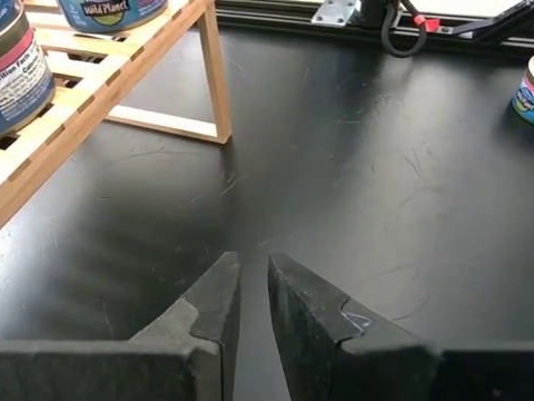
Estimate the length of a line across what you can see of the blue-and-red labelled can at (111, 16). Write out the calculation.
Real span ≈ 6.2 cm
Edge pixels: (65, 16), (156, 16)
Span in pixels = 156 - 65 = 91 px
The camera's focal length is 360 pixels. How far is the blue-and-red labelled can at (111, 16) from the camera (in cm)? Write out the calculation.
Distance = focal length · real span / span in pixels = 360 · 6.2 / 91 = 24.5 cm
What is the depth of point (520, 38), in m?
0.437
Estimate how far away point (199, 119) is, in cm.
44.6
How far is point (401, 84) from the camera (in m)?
0.438
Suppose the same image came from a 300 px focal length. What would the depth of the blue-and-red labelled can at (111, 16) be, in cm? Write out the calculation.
Distance = focal length · real span / span in pixels = 300 · 6.2 / 91 = 20.4 cm
